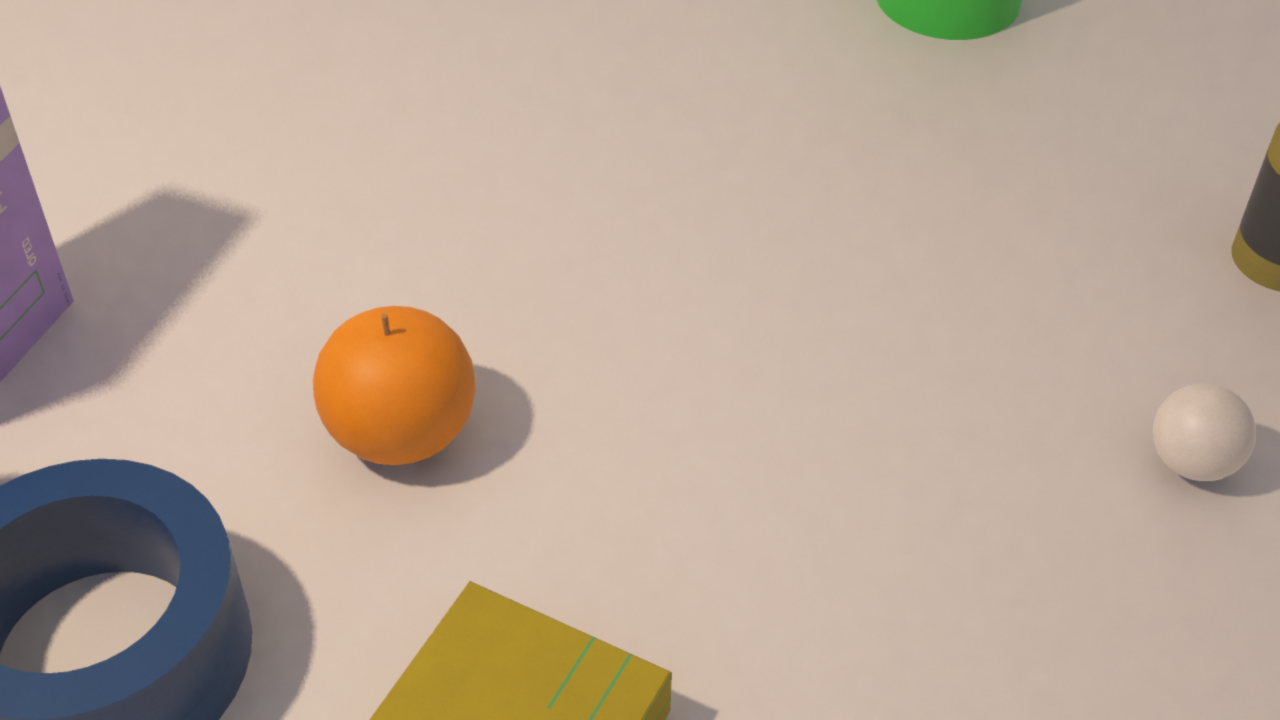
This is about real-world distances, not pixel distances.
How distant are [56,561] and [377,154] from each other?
27.5 centimetres

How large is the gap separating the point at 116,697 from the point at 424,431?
158 millimetres

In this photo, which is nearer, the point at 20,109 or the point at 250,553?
the point at 250,553

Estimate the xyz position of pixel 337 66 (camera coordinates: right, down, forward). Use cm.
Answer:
(-15.8, -15.3, 86.5)

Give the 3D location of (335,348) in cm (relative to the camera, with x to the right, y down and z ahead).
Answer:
(-12.0, -0.5, 65.3)

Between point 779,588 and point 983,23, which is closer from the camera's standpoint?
point 779,588

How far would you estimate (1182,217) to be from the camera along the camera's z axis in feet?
2.597

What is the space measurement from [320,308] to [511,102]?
0.551 feet

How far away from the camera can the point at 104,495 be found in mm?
610

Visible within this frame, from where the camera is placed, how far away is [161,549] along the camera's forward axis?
0.624 metres

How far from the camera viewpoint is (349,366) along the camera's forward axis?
0.645 metres

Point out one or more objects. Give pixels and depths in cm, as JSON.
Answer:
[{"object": "ball", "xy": [1204, 432], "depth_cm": 65.4}]

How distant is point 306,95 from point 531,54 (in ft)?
0.392

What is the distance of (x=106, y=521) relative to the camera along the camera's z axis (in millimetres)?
621

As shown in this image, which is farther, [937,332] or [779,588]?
[937,332]

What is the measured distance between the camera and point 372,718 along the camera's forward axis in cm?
57.1

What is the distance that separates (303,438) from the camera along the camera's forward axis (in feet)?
2.271

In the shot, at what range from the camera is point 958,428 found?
2.296 ft
